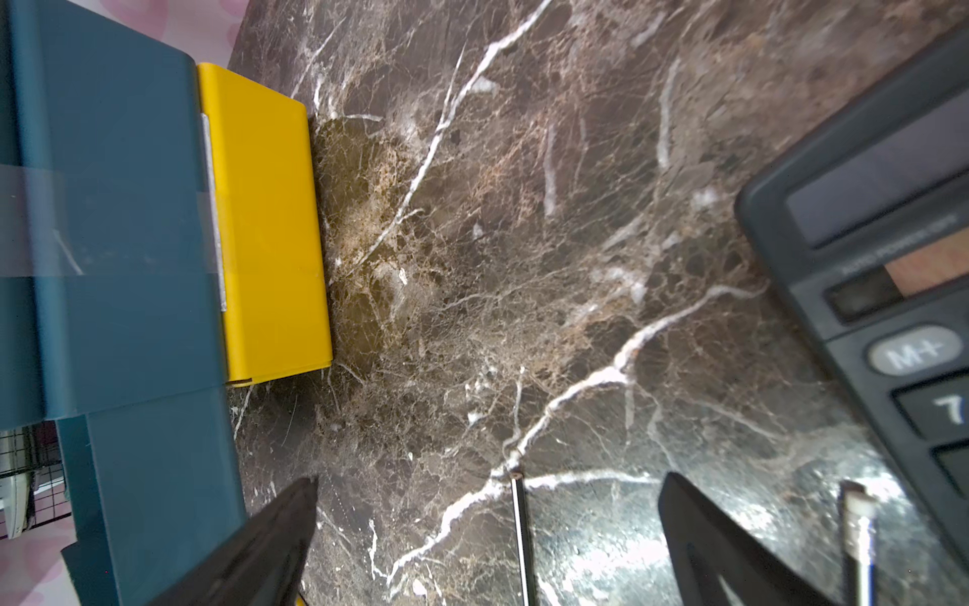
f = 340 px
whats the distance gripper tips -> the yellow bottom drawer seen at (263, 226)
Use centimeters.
approx 23.5 centimeters
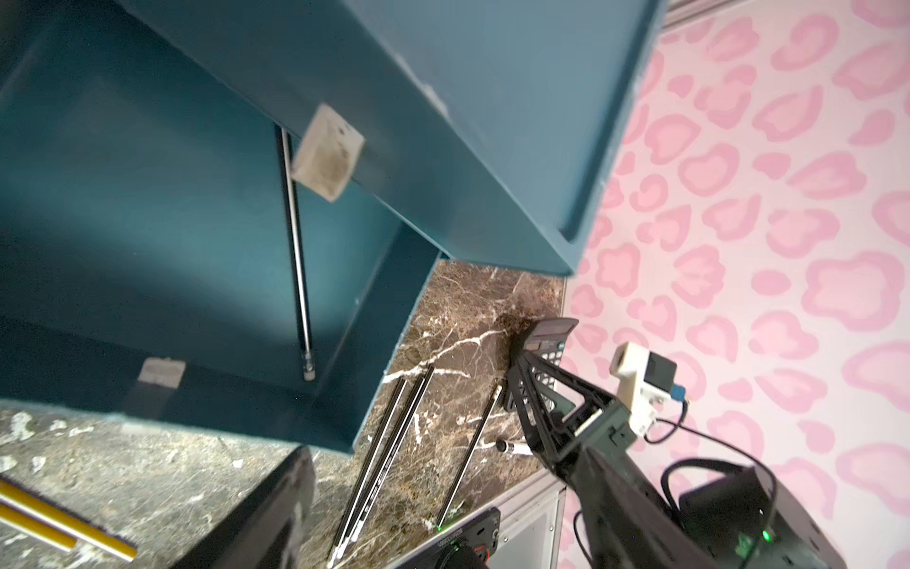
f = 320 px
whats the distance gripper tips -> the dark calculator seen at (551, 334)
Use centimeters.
approx 42.4 centimeters
